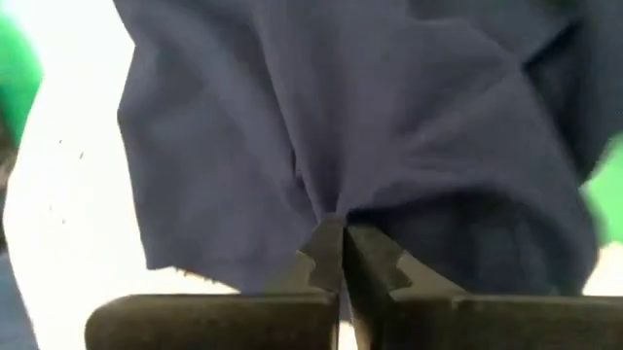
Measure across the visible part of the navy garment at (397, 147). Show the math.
Actual size ~ 18.5 cm
Opposite edges: (126, 147), (603, 147)
Size in the image = 603 - 126 = 477 px
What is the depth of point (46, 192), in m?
0.166
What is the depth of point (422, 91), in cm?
10.6
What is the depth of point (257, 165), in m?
0.135
